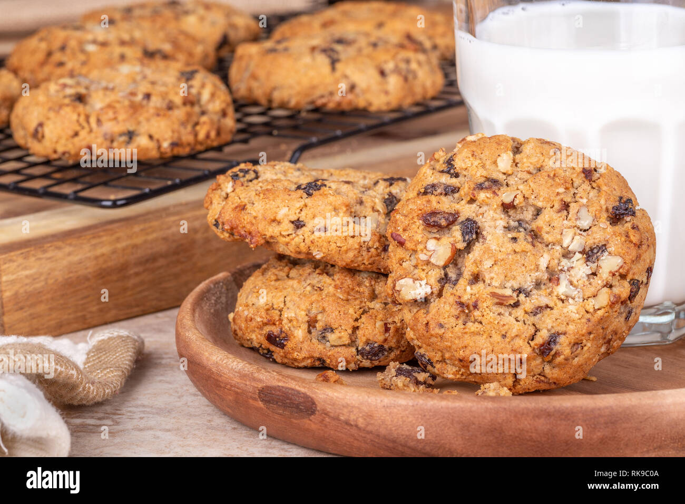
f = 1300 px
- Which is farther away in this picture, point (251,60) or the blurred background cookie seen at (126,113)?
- Point (251,60).
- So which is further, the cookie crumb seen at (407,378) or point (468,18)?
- Point (468,18).
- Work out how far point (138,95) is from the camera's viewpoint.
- 18.7 inches.
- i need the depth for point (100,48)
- 22.3 inches.
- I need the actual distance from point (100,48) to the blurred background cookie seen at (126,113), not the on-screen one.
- 4.4 inches.
